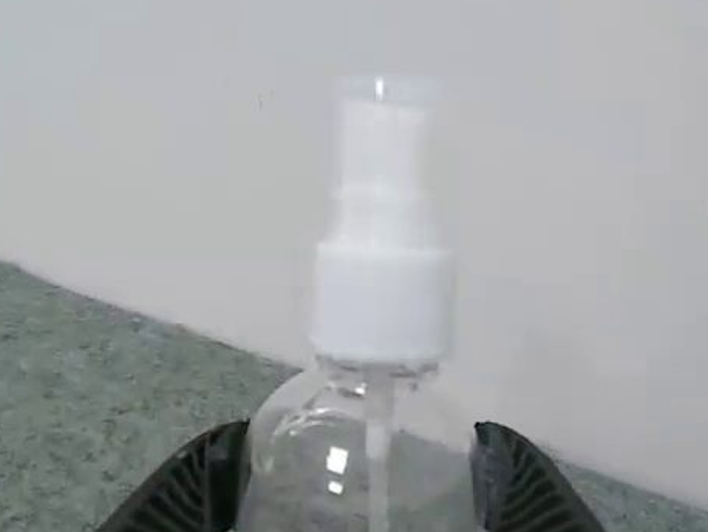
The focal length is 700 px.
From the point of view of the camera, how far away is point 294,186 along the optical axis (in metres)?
0.33

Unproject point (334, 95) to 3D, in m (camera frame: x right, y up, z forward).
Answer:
(-0.008, 0.074, 0.306)

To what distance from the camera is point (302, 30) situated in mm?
300

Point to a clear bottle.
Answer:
(343, 467)

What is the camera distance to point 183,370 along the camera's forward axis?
34.7cm

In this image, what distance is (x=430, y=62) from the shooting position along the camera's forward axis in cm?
28.7

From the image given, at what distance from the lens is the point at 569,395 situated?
1.053 ft

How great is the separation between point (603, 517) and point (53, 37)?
0.34 metres

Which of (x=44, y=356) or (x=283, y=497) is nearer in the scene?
(x=283, y=497)

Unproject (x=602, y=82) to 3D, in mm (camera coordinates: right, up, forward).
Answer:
(95, 70, 267)

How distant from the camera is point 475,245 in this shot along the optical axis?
31.0cm

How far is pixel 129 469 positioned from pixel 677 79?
0.26m

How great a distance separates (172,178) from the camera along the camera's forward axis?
13.80 inches

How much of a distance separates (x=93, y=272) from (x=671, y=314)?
29.3 cm

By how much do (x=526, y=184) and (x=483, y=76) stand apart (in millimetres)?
48

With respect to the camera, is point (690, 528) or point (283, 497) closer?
point (283, 497)

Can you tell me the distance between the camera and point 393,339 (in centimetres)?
10.8
